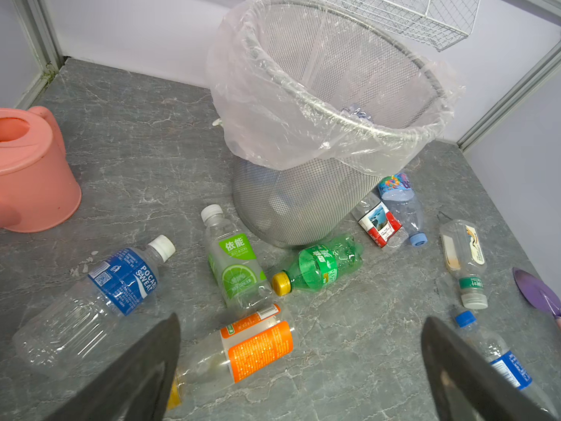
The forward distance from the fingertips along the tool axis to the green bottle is 24.6 centimetres.
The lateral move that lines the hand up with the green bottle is 6.0 centimetres right.
